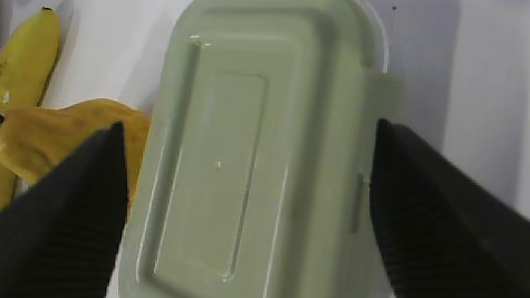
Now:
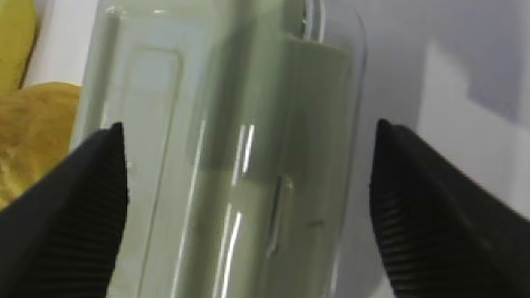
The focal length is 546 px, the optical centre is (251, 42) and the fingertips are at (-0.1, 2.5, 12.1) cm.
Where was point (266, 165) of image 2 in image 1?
[350, 165]
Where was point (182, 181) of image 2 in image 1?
[274, 178]
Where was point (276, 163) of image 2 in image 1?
[357, 164]
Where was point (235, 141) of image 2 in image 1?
[322, 147]
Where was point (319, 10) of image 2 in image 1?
[383, 48]
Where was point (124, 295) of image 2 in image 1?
[216, 271]
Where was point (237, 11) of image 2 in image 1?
[321, 48]
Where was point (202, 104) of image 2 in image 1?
[292, 118]
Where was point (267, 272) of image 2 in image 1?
[350, 248]
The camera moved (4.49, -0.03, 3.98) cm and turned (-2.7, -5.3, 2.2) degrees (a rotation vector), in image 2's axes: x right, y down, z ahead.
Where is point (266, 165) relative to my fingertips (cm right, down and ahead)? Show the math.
In image 1: (350, 165)
Lens distortion: small
With the camera's turn undone = (350, 165) rotated by (2.7, 5.3, -2.2) degrees = (406, 136)
Parallax in x = 406 - 266 = 140 px
Pixels from centre = 406 - 251 = 155 px
Depth = (focal length * move right - pixels from centre * move ahead) / parallax = (546 * 4.49 - 155 * 3.98) / 140 = (2451.54 - 616.9) / 140 = 1834.64 / 140 = 13.1 cm
Right of the camera = (x - centre x) * depth / focal length = (266 - 251) * 13.1 / 546 = 0.4 cm
Down from the camera = (y - centre y) * depth / focal length = (165 - 42) * 13.1 / 546 = 3.0 cm
Offset = (right, down, depth) - fingertips = (0.4, 3.0, 13.1) - (-0.1, 2.5, 12.1) = (0.5, 0.5, 1.0) cm
Is that point where the fingertips would close? maybe
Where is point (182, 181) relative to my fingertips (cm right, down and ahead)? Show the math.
In image 1: (274, 178)
Lens distortion: small
With the camera's turn undone = (274, 178) rotated by (2.7, 5.3, -2.2) degrees = (329, 150)
Parallax in x = 329 - 182 = 147 px
Pixels from centre = 329 - 251 = 78 px
Depth = (focal length * move right - pixels from centre * move ahead) / parallax = (546 * 4.49 - 78 * 3.98) / 147 = (2451.54 - 310.44) / 147 = 2141.1 / 147 = 14.6 cm
Right of the camera = (x - centre x) * depth / focal length = (182 - 251) * 14.6 / 546 = -1.8 cm
Down from the camera = (y - centre y) * depth / focal length = (181 - 42) * 14.6 / 546 = 3.7 cm
Offset = (right, down, depth) - fingertips = (-1.8, 3.7, 14.6) - (-0.1, 2.5, 12.1) = (-1.7, 1.2, 2.5) cm
Is that point where the fingertips would close? no
